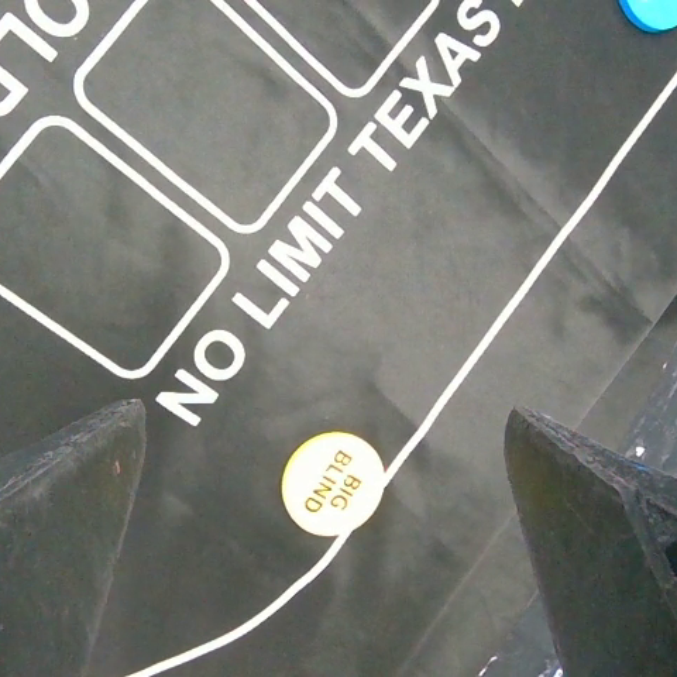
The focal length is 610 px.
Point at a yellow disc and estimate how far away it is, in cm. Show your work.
Location: (332, 483)
Edges: (333, 432), (333, 536)
Apparent size = 536 − 432 = 104 px
Actual size ≈ 5.2 cm
Depth = focal length × actual size ÷ apparent size = 610 × 5.2 ÷ 104 = 30.5 cm
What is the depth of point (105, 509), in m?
0.124
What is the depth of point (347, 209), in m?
0.279
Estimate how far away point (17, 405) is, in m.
0.248
